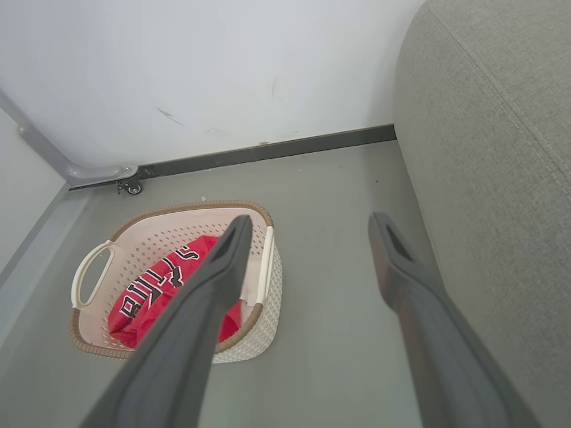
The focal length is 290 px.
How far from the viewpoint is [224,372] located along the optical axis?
0.467 meters

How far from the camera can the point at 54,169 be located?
747 mm

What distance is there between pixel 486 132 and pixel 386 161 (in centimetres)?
43.1

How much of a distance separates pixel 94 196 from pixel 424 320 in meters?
0.978

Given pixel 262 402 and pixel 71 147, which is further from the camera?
pixel 71 147

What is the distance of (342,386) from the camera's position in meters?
0.417

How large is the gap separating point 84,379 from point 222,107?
58.6cm

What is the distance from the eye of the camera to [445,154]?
0.294 m

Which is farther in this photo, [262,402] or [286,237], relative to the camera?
[286,237]

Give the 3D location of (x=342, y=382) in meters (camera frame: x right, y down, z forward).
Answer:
(0.084, 0.244, 0.421)

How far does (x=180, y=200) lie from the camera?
74.9 centimetres

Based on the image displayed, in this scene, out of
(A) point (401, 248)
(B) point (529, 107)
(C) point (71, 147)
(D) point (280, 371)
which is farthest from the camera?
(C) point (71, 147)

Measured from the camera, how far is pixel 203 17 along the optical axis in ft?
1.658

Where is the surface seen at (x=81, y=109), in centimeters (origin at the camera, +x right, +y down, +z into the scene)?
(-46.3, -23.8, 67.1)

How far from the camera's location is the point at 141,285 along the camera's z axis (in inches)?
18.02

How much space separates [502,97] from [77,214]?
0.951 meters

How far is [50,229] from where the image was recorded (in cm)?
73.8

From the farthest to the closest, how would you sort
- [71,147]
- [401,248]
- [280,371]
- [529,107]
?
[71,147], [280,371], [529,107], [401,248]

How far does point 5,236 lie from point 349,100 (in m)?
0.789

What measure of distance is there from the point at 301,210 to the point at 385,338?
11.79 inches

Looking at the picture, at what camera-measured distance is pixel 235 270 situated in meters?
0.087

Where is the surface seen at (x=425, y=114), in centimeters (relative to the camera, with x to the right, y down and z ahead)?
(16.6, -11.8, 34.0)
